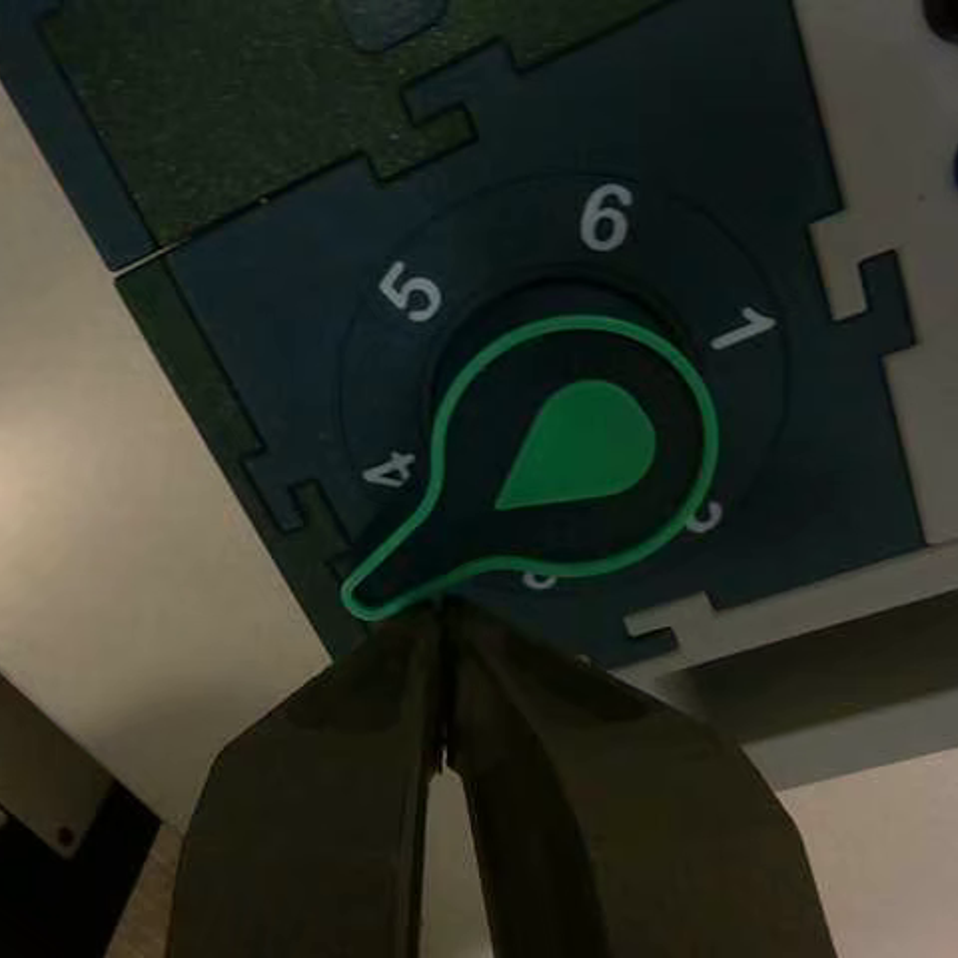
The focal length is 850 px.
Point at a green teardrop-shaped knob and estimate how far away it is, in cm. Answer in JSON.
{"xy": [589, 444], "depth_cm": 12.5}
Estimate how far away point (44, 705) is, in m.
0.301
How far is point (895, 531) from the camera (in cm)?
14.6
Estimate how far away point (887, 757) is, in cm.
16.5
